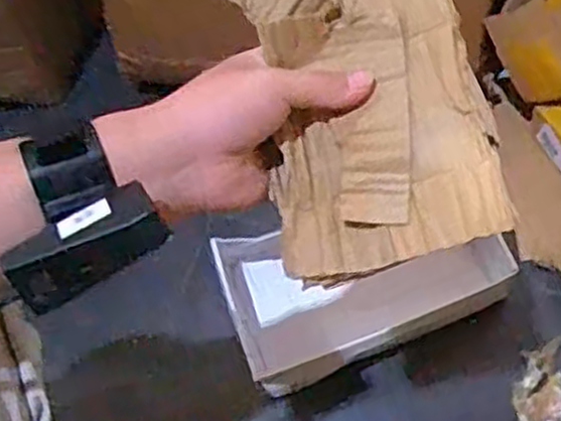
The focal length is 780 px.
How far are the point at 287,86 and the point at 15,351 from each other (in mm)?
219

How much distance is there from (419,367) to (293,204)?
460mm

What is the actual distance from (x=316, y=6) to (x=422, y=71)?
0.236 feet

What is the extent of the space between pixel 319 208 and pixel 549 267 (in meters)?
0.495

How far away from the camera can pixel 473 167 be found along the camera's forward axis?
1.343 feet

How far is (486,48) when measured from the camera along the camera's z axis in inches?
37.47

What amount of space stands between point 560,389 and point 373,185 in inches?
17.94

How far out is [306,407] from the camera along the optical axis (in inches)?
33.38

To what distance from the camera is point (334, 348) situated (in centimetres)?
77.6

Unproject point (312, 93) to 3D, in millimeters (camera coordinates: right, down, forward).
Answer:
(19, -65, 432)

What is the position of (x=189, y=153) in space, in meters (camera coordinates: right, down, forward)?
(-0.045, -0.030, 0.413)

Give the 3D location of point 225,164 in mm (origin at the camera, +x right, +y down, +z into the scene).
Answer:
(-28, -24, 418)

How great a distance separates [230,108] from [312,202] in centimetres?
7.1

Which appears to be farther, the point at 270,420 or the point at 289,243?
the point at 270,420

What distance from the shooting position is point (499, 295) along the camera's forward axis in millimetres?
839

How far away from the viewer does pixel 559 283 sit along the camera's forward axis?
83.2 centimetres

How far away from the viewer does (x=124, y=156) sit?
41.1 cm

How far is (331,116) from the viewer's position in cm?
44.5

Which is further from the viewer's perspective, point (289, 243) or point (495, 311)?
point (495, 311)

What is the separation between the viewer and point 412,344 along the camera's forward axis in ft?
2.798
